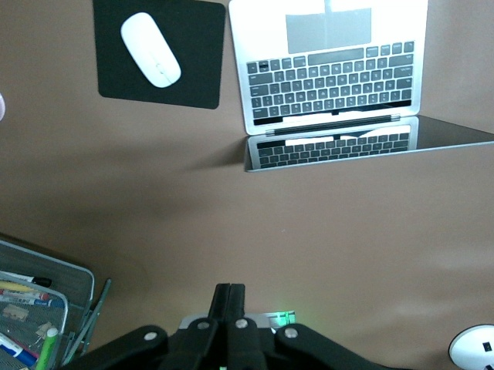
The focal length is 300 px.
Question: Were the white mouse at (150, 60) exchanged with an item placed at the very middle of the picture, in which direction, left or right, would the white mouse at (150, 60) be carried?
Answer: right

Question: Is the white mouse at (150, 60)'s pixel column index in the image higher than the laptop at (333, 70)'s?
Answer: no

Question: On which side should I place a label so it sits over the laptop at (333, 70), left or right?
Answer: right

